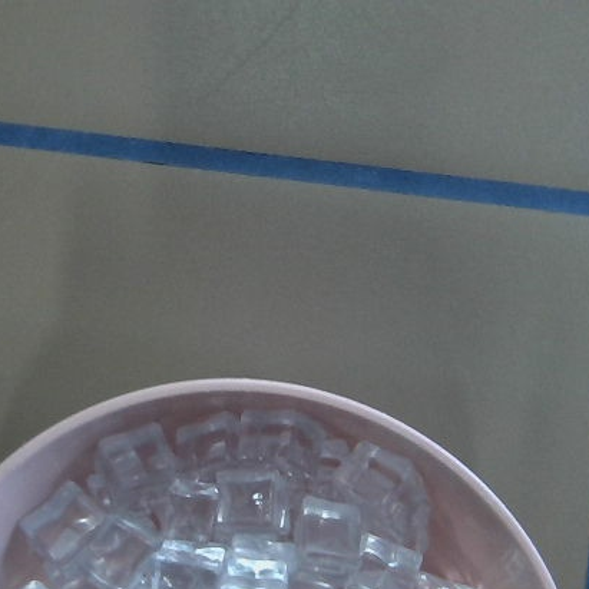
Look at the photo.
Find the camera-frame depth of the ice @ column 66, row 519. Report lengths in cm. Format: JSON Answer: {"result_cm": 24.2}
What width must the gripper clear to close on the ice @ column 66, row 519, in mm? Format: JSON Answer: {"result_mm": 27}
